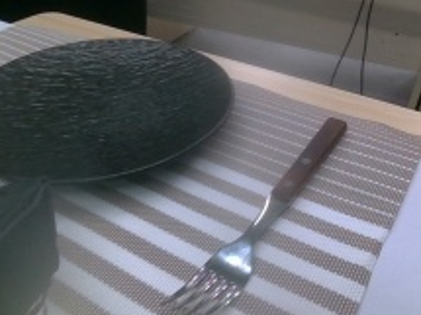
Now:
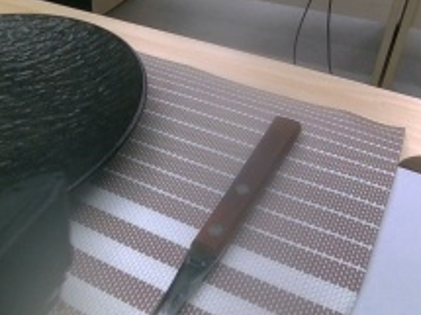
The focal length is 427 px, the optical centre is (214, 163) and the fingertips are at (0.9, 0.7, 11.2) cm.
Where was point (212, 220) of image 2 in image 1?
[285, 178]
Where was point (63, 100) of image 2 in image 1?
[169, 99]
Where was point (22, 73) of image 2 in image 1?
[135, 80]
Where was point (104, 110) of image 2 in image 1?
[202, 106]
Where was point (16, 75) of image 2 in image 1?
[131, 81]
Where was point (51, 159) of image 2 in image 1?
[166, 135]
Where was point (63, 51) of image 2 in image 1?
[165, 66]
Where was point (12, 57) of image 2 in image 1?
[127, 69]
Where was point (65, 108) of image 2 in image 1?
[171, 104]
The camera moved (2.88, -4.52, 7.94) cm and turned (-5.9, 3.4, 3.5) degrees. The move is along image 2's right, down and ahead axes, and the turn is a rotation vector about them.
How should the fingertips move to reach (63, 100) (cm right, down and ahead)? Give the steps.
In image 1: (169, 99)
Lens distortion: small
Corrected for the turn = (169, 99) rotated by (5.9, -3.4, -3.5) degrees = (137, 56)
Shift in x = 137 - 63 = 74 px
Pixels from centre = 137 - 214 = -77 px
Depth = (focal length · move right - pixels from centre · move ahead) / shift = (427 · 2.88 - (-77) · 7.94) / 74 = (1229.76 - (-611.38)) / 74 = 1841.14 / 74 = 24.9 cm
Right of the camera = (x - centre x) · depth / focal length = (63 - 214) · 24.9 / 427 = -8.8 cm
Down from the camera = (y - centre y) · depth / focal length = (100 - 163) · 24.9 / 427 = -3.7 cm
From the fingertips = (right, down, depth) - fingertips = (-8.8, -3.7, 24.9) - (0.9, 0.7, 11.2) = (-9.7, -4.4, 13.7) cm
Between the fingers? no
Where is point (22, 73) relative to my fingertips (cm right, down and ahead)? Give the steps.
In image 1: (135, 80)
Lens distortion: small
Corrected for the turn = (135, 80) rotated by (5.9, -3.4, -3.5) degrees = (100, 38)
Shift in x = 100 - 22 = 78 px
Pixels from centre = 100 - 214 = -114 px
Depth = (focal length · move right - pixels from centre · move ahead) / shift = (427 · 2.88 - (-114) · 7.94) / 78 = (1229.76 - (-905.16)) / 78 = 2134.92 / 78 = 27.4 cm
Right of the camera = (x - centre x) · depth / focal length = (22 - 214) · 27.4 / 427 = -12.3 cm
Down from the camera = (y - centre y) · depth / focal length = (73 - 163) · 27.4 / 427 = -5.8 cm
From the fingertips = (right, down, depth) - fingertips = (-12.3, -5.8, 27.4) - (0.9, 0.7, 11.2) = (-13.2, -6.5, 16.2) cm
Between the fingers? no
